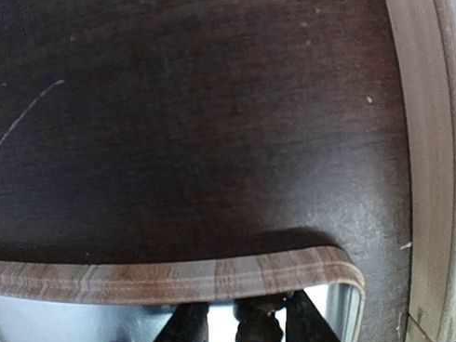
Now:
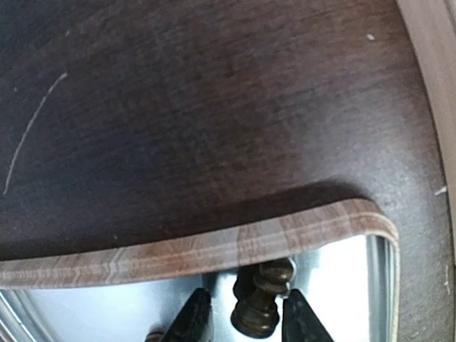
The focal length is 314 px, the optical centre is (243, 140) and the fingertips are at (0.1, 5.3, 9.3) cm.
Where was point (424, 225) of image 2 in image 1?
[386, 275]
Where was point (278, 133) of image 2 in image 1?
[268, 177]
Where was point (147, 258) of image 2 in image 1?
[121, 281]
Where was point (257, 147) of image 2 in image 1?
[245, 188]
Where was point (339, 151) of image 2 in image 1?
[321, 202]
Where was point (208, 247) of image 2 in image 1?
[185, 278]
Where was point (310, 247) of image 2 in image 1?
[285, 289]
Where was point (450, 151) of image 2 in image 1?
[422, 212]
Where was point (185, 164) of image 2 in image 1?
[172, 193]
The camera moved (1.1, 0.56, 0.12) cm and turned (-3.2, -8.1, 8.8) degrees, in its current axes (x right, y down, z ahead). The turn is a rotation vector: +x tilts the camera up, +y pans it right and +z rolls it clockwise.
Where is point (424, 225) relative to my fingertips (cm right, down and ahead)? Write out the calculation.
In image 1: (386, 275)
Lens distortion: large, but it mostly cancels out here
Corrected for the turn = (386, 275) rotated by (3.2, 8.1, -8.8) degrees = (459, 237)
Shift in x = 459 - 424 = 35 px
Pixels from centre = 459 - 243 = 216 px
Depth = (focal length × move right - pixels from centre × move ahead) / shift = (314 × 1.1 - 216 × 0.12) / 35 = (345.4 - 25.92) / 35 = 319.48 / 35 = 9.1 cm
Right of the camera ≈ 6.1 cm
Down from the camera ≈ 2.9 cm
From the fingertips = (right, down, depth) - fingertips = (6.1, 2.9, 9.1) - (0.1, 5.3, 9.3) = (6.0, -2.4, -0.2) cm
Between the fingers? no
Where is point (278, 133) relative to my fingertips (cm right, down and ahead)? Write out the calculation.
In image 1: (268, 177)
Lens distortion: small
Corrected for the turn = (268, 177) rotated by (3.2, 8.1, -8.8) degrees = (317, 152)
Shift in x = 317 - 278 = 39 px
Pixels from centre = 317 - 243 = 74 px
Depth = (focal length × move right - pixels from centre × move ahead) / shift = (314 × 1.1 - 74 × 0.12) / 39 = (345.4 - 8.88) / 39 = 336.52 / 39 = 8.6 cm
Right of the camera = (x - centre x) × depth / focal length = (278 - 243) × 8.6 / 314 = 1.0 cm
Down from the camera = (y - centre y) × depth / focal length = (133 - 140) × 8.6 / 314 = -0.2 cm
From the fingertips = (right, down, depth) - fingertips = (1.0, -0.2, 8.6) - (0.1, 5.3, 9.3) = (0.9, -5.5, -0.7) cm
Between the fingers? no
